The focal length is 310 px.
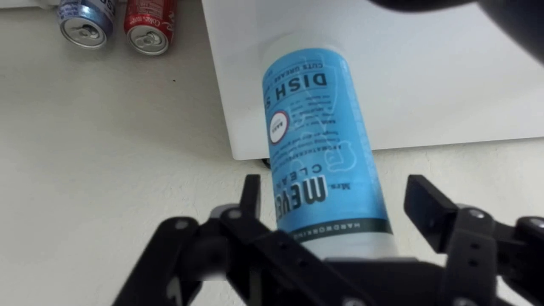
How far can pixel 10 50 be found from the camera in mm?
457

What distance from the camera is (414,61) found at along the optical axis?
24.8cm

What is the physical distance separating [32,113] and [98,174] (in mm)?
136

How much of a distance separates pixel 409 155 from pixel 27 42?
1.862 feet

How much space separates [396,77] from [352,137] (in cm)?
12.2

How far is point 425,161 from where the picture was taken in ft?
1.277

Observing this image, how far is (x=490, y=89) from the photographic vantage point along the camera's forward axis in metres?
0.288

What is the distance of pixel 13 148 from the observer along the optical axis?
38.6 centimetres

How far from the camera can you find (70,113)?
0.412 meters

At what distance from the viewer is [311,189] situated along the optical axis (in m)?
0.156

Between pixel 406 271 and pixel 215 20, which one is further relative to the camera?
pixel 215 20

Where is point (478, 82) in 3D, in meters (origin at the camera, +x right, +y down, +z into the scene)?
(0.182, -0.064, 0.277)

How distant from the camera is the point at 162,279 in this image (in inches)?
3.36

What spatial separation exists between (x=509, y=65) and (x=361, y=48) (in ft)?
0.446

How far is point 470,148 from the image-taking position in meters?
0.399

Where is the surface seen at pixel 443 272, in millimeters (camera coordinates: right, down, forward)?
(44, 30, 80)

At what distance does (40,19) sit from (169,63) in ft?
0.748

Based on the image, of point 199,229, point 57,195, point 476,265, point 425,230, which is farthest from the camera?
point 57,195

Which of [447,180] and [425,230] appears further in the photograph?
[447,180]

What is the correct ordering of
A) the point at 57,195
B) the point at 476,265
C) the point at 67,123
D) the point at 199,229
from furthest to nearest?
the point at 67,123, the point at 57,195, the point at 199,229, the point at 476,265

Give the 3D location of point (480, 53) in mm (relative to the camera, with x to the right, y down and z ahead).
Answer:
(161, -78, 243)

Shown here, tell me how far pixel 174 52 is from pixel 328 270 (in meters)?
0.456
